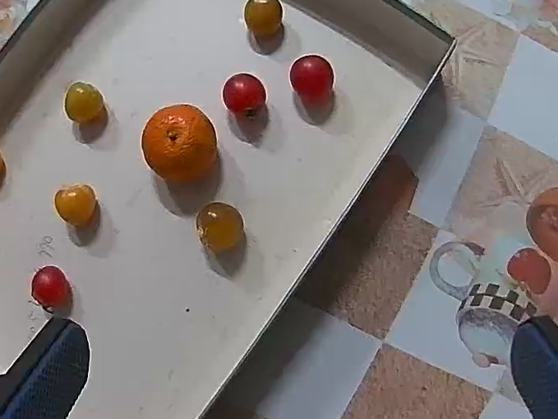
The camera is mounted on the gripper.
Prompt: What's the z-distance of the orange at <180, 146> from the camera, in cm?
Response: approximately 22.9 cm

Prompt: Please check if the orange at <180, 146>'s width goes beyond 5.6 cm.
Response: no

